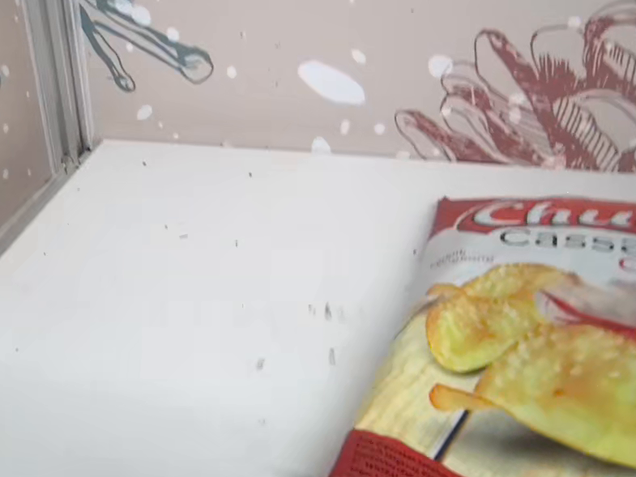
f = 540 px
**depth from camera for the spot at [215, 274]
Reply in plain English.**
Maybe 36.9 cm.

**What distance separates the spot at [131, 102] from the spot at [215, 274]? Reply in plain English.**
Around 28.0 cm.

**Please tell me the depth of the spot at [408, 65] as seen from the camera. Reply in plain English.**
Roughly 54.3 cm.

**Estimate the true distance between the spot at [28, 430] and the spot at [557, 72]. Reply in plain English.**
Best guess: 49.5 cm.

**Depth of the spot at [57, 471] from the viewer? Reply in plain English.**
23.1 cm.

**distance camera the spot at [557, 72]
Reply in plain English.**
I'd estimate 54.6 cm.

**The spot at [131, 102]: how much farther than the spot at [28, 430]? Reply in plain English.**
About 31.4 cm.

